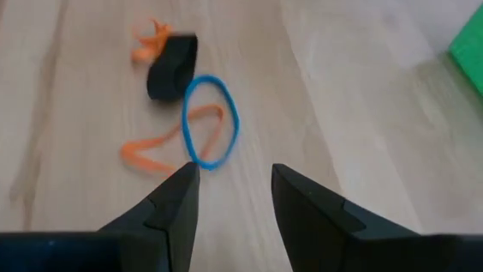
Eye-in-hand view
The orange strip at [152, 166] is fixed in place; which horizontal direction should the green basket at [467, 46] be shifted to reach it?
A) left
B) right
A
To bring the orange strip at [152, 166] over to the green basket at [467, 46], does the robot need to move it down or up in the image?
A) up
B) down
A
If we drive the gripper forward 10 cm, do the fingertips stop short of the point where they'd be even with the orange strip at [152, 166]?
A) Yes
B) No
B
